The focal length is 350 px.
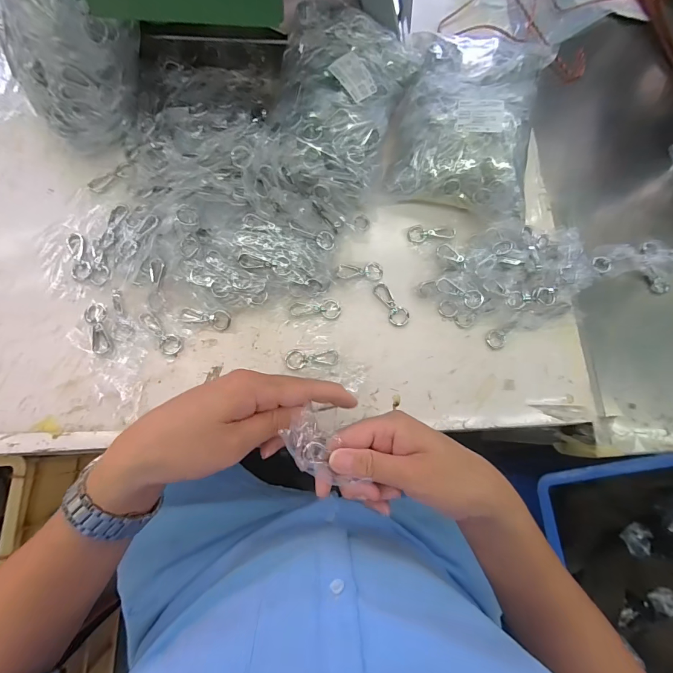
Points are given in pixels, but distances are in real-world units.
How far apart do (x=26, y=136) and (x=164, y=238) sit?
0.245 meters

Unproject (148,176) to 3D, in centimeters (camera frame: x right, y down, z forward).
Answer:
(-21.7, -18.4, 40.7)

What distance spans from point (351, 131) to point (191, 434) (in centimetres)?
34.6

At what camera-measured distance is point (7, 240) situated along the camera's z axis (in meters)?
0.392

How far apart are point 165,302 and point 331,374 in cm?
19.6

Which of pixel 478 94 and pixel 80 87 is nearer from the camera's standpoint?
pixel 80 87

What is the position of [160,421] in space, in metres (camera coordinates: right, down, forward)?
(-0.123, 0.060, 0.247)

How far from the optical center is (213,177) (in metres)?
0.378

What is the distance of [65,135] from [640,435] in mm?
727

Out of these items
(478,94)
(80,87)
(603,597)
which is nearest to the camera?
(80,87)

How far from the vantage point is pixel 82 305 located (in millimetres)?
380

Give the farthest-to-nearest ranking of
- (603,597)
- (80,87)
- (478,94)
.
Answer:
(603,597)
(478,94)
(80,87)

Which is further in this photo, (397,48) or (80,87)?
(397,48)

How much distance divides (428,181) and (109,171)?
38.0cm

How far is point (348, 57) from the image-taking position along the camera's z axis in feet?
1.278

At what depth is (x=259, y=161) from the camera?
14.62 inches

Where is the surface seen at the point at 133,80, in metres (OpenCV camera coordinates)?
(-0.232, -0.292, 0.404)

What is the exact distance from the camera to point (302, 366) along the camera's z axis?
38.8 centimetres

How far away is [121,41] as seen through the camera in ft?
1.181

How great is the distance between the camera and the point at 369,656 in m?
0.219

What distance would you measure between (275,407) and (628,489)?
0.724m

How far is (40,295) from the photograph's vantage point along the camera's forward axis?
0.380 m
